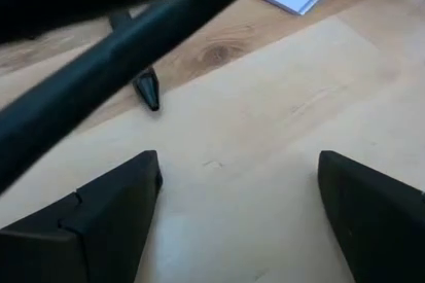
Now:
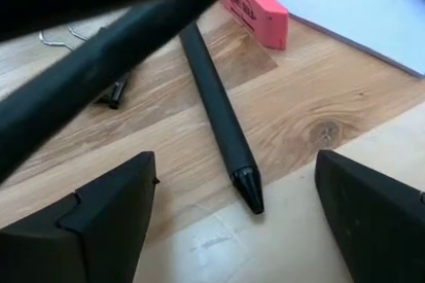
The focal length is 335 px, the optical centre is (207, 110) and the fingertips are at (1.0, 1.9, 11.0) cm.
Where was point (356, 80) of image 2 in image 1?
[245, 16]
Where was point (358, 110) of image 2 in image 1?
[245, 38]
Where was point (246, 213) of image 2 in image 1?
[147, 113]
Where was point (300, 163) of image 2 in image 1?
[194, 76]
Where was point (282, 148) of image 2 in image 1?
[180, 67]
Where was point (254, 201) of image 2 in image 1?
[152, 100]
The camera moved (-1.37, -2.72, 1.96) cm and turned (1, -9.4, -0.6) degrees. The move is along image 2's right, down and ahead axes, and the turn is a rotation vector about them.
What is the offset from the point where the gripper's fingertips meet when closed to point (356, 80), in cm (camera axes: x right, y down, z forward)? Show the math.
In image 1: (245, 16)
Lens distortion: small
Without the rotation = (245, 16) rotated by (-1, 9.4, 0.6) degrees = (303, 20)
Disparity in y = 20 - 80 = -60 px
Pixels from centre = 20 - 110 = -90 px
Depth = (focal length · move down - pixels from centre · move ahead) / disparity = (335 · (-2.72) - (-90) · 1.96) / (-60) = (-911.2 - (-176.4)) / (-60) = -734.8 / (-60) = 12.2 cm
Right of the camera = (x - centre x) · depth / focal length = (356 - 207) · 12.2 / 335 = 5.4 cm
Down from the camera = (y - centre y) · depth / focal length = (80 - 110) · 12.2 / 335 = -1.1 cm
Offset = (right, down, depth) - fingertips = (5.4, -1.1, 12.2) - (1.0, 1.9, 11.0) = (4.4, -3.0, 1.2) cm
Is that point where the fingertips would close? no
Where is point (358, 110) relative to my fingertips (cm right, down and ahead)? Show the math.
In image 1: (245, 38)
Lens distortion: small
Without the rotation = (245, 38) rotated by (-1, 9.4, 0.6) degrees = (303, 43)
Disparity in y = 43 - 110 = -67 px
Pixels from centre = 43 - 110 = -67 px
Depth = (focal length · move down - pixels from centre · move ahead) / disparity = (335 · (-2.72) - (-67) · 1.96) / (-67) = (-911.2 - (-131.32)) / (-67) = -779.88 / (-67) = 11.6 cm
Right of the camera = (x - centre x) · depth / focal length = (358 - 207) · 11.6 / 335 = 5.2 cm
Down from the camera = (y - centre y) · depth / focal length = (110 - 110) · 11.6 / 335 = 0.0 cm
Offset = (right, down, depth) - fingertips = (5.2, 0.0, 11.6) - (1.0, 1.9, 11.0) = (4.2, -1.9, 0.6) cm
Is that point where the fingertips would close? maybe
